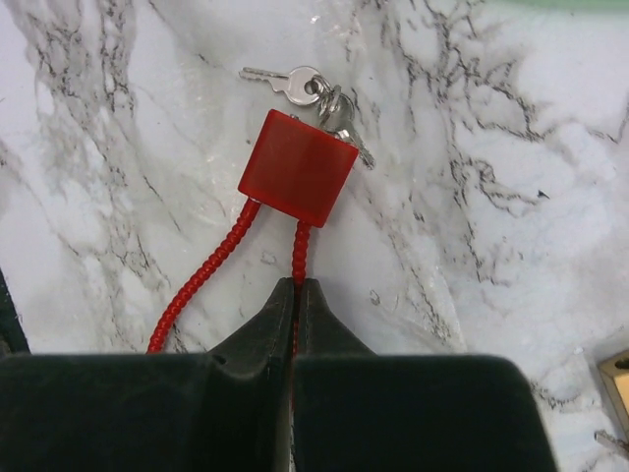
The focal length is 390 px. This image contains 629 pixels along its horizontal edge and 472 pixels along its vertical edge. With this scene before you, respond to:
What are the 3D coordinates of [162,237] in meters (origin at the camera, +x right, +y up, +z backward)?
(-0.063, 0.000, -0.156)

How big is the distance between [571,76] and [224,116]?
129mm

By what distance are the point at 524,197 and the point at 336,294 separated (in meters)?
0.080

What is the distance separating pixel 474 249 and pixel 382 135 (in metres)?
0.056

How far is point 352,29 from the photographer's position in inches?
5.63

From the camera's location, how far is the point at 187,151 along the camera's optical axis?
152 millimetres

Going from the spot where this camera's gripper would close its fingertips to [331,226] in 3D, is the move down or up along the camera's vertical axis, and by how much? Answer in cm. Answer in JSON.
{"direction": "up", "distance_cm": 2.4}

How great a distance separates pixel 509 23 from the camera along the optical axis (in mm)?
138

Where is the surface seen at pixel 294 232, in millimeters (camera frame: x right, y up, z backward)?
(-9, 2, -152)

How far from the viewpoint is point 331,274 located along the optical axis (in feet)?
0.500

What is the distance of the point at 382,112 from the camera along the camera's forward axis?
14.5cm

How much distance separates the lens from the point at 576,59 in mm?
138

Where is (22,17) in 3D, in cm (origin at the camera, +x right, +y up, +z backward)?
(-11.7, 8.8, -15.2)

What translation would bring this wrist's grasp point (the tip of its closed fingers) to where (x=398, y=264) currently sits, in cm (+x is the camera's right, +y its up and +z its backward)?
(3.8, 1.0, -0.1)

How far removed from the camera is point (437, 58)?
0.464 feet

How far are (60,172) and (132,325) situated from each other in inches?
2.75

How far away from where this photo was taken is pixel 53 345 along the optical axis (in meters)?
0.165

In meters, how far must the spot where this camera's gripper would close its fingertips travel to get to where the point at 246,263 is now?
0.025

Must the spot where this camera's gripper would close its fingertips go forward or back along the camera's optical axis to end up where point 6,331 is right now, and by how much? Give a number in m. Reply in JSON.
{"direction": "forward", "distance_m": 0.021}

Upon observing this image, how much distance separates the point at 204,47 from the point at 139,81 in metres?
0.030

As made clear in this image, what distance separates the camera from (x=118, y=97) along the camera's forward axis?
0.500ft

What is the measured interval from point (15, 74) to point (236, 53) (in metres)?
0.092
